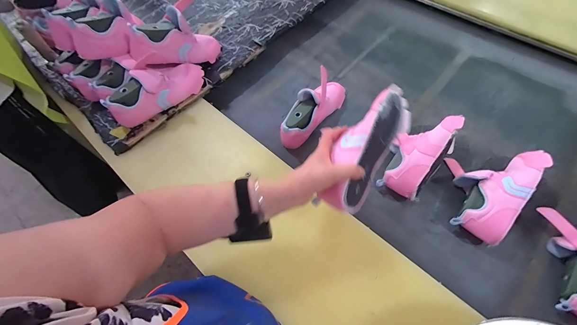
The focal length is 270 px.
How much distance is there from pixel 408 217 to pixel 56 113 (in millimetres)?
946

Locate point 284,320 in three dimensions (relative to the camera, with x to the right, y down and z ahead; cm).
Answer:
(-0.6, 27.0, 45.5)

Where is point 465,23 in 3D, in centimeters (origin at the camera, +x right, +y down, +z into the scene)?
(56.6, -44.3, 85.1)

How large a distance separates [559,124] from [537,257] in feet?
1.19

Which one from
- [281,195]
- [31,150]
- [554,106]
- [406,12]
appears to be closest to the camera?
[281,195]

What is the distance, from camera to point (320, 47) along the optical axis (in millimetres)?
824

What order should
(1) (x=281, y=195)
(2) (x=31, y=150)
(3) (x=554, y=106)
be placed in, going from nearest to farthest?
(1) (x=281, y=195), (3) (x=554, y=106), (2) (x=31, y=150)

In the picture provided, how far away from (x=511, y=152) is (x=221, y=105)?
72.4 cm

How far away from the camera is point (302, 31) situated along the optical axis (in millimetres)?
839

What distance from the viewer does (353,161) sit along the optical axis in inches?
16.27

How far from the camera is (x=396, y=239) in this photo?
21.46 inches

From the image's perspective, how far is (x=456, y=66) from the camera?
766 millimetres

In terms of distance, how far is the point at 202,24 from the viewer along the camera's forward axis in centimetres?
83.8

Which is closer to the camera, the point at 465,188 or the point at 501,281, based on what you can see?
the point at 501,281

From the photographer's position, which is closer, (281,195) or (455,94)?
(281,195)

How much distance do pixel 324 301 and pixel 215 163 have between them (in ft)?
1.19

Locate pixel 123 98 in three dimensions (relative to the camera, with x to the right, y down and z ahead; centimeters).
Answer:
(-36.7, -14.3, 59.1)

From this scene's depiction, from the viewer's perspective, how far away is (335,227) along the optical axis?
50.8cm

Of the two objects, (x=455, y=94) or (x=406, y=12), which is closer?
(x=455, y=94)

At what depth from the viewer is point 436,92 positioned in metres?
0.72

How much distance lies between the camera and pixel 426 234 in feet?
1.78

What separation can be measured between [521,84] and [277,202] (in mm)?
776

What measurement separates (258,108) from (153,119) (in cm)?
26.7
